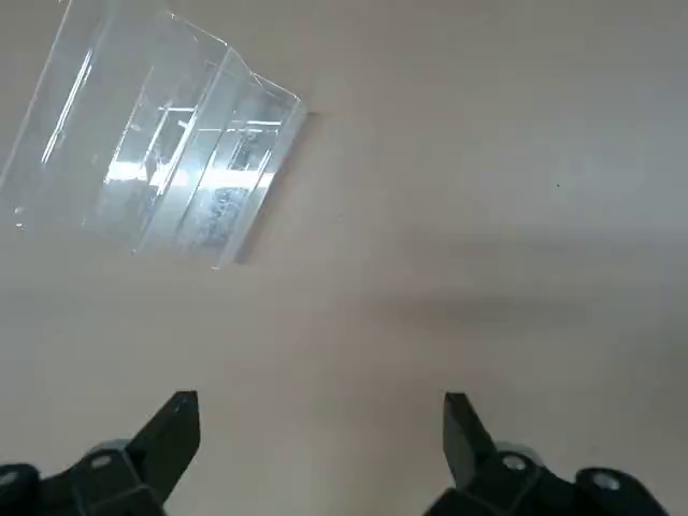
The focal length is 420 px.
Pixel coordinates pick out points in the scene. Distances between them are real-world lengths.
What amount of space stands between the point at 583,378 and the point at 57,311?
0.742 metres

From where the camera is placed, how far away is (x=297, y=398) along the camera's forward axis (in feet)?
1.939

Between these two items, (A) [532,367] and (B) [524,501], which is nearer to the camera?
(B) [524,501]

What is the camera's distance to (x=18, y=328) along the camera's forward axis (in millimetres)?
588

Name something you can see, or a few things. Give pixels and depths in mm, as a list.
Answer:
- holder (160,183): 552 mm

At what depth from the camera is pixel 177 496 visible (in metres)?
0.616

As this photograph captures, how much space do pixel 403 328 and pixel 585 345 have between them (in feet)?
0.821

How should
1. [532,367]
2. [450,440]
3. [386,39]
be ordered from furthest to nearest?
[532,367]
[386,39]
[450,440]

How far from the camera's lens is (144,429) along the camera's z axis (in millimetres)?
113

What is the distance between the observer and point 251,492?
2.006 ft

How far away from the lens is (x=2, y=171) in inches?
21.61

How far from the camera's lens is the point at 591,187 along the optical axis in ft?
1.776

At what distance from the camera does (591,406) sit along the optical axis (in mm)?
578

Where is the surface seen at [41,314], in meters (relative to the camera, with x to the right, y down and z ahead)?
(-0.431, 0.071, 0.585)

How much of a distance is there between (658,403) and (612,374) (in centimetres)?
7.8

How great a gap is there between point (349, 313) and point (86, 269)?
37.0 centimetres

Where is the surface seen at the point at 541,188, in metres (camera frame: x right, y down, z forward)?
(0.256, -0.099, 0.543)

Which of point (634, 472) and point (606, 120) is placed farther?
point (634, 472)
